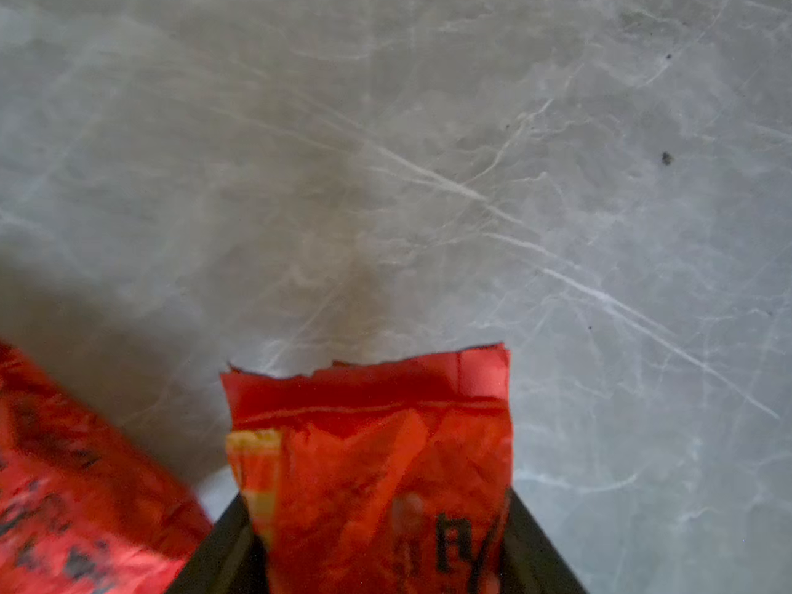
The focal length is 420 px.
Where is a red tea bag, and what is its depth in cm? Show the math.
Pixel: (372, 455)
Endpoints: (244, 498), (510, 481)
Size in the image = sqrt((510 - 244)^2 + (498 - 481)^2) = 267 px
Physical size: about 4.5 cm
Distance = focal length * physical size / size in the image = 420 * 4.5 / 267 = 7.1 cm
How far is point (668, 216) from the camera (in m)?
0.155
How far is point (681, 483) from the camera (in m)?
0.163
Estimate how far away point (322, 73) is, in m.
0.131
